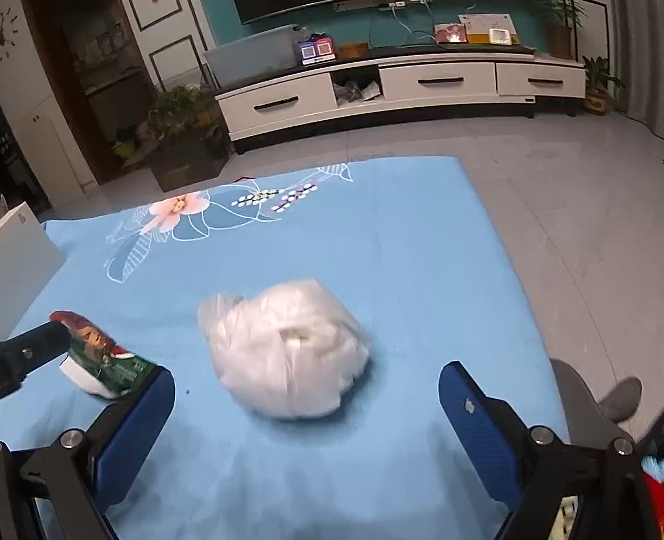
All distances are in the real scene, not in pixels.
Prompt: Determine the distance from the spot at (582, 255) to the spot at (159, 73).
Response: 2.33 metres

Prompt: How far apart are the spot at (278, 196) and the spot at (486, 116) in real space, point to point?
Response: 1.64 metres

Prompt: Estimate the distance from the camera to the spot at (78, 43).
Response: 2.16 metres

